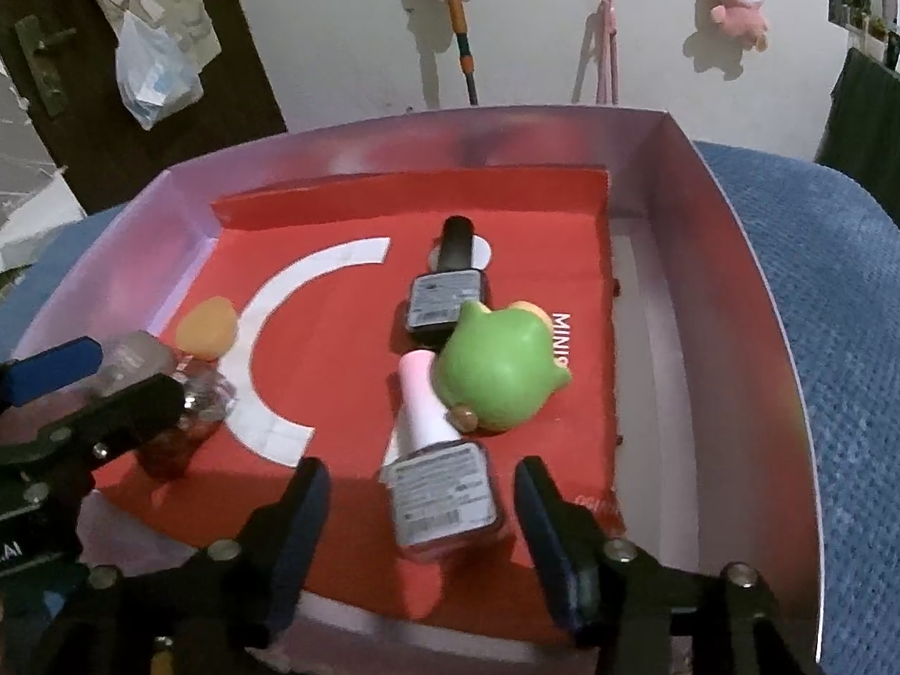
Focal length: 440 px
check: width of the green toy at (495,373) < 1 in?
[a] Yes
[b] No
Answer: [b] No
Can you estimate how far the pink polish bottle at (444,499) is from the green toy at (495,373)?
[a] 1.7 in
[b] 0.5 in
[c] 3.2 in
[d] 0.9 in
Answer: [a] 1.7 in
